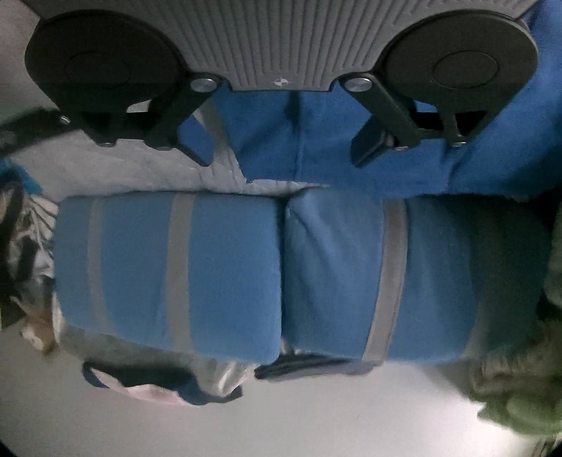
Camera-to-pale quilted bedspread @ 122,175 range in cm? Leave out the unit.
39.1

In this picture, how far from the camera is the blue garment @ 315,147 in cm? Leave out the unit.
25.1

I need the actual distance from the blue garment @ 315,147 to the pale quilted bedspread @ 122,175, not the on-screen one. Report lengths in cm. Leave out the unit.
34.2

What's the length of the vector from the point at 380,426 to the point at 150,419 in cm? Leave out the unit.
72.9

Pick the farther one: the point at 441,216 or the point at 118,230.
point at 118,230

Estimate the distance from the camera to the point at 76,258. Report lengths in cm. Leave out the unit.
44.1

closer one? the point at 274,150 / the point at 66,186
point at 274,150

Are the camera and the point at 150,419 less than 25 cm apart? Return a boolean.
false

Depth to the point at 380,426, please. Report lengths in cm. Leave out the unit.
57.6

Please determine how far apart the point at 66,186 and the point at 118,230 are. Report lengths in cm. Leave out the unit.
16.9

